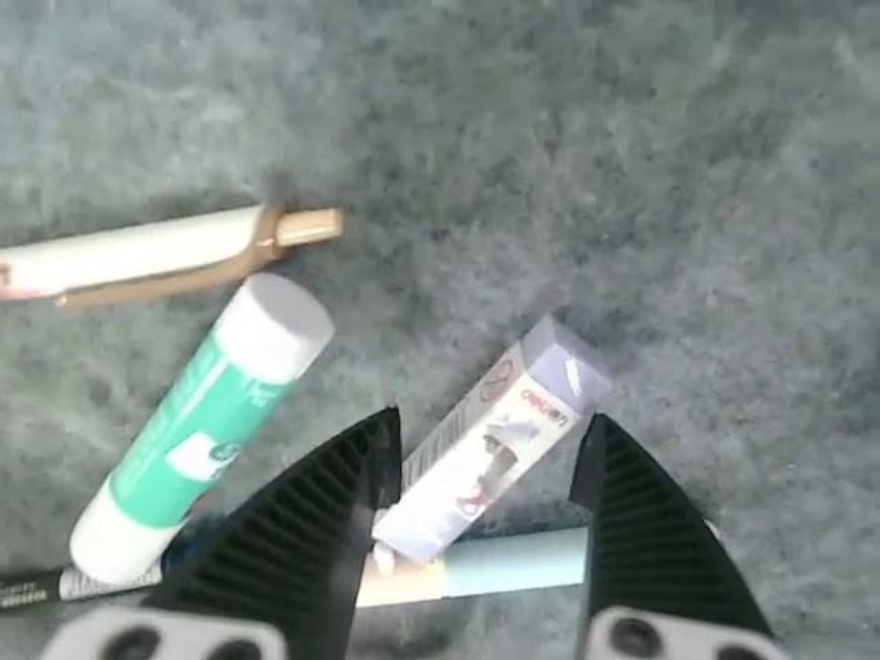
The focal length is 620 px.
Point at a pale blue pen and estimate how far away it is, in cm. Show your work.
Position in the image: (483, 567)
Endpoints: (470, 541), (476, 594)
Apparent span = √((476 − 470)² + (594 − 541)²) = 53 px
Actual span ≈ 1.2 cm
Depth = focal length × actual span / apparent span = 620 × 1.2 / 53 = 14.0 cm
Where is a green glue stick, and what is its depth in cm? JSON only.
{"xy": [206, 413], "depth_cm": 12.2}
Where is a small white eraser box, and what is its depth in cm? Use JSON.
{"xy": [494, 442], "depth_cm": 12.4}
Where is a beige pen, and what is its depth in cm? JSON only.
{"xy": [151, 255], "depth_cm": 12.0}
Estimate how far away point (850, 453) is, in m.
0.135
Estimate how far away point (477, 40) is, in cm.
11.1
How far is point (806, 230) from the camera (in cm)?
11.9
